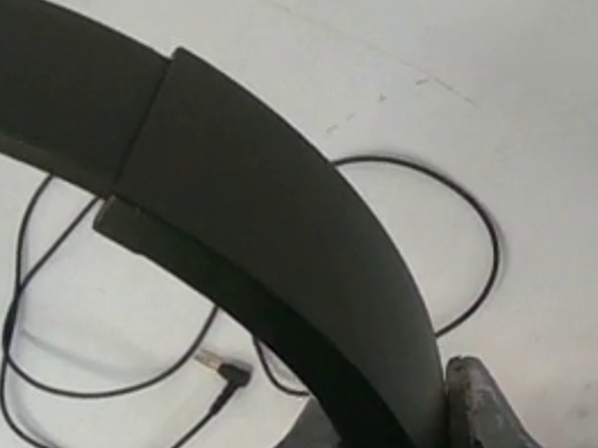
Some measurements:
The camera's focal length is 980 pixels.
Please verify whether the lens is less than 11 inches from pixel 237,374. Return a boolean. false
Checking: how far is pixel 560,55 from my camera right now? about 15.8 inches
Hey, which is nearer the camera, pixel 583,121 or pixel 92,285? pixel 583,121
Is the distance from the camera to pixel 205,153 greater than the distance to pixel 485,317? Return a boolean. false
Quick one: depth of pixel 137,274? about 18.5 inches
